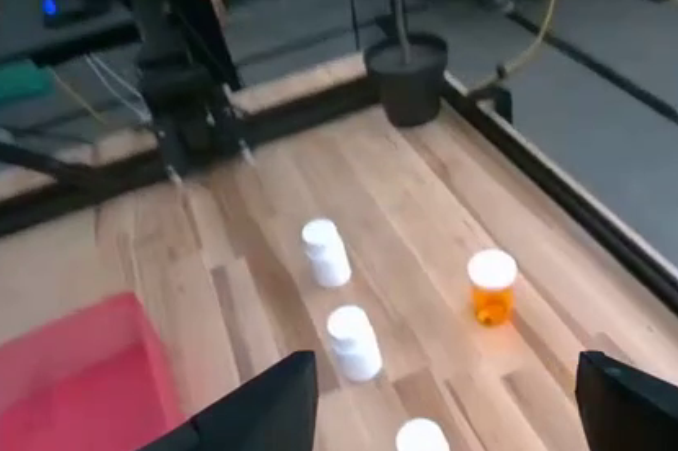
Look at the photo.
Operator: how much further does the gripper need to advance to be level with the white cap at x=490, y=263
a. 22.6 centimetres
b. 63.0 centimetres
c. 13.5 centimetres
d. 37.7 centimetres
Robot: d
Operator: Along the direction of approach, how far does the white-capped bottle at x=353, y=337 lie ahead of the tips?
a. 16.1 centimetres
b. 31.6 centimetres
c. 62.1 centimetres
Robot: b
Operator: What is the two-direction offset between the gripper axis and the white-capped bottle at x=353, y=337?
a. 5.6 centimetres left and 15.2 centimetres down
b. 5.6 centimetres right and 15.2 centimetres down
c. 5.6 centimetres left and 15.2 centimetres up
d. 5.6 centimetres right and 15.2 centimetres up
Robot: a
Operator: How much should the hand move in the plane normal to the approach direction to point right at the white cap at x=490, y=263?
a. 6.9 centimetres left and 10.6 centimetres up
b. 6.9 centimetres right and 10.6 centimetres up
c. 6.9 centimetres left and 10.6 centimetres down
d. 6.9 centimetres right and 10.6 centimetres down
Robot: d
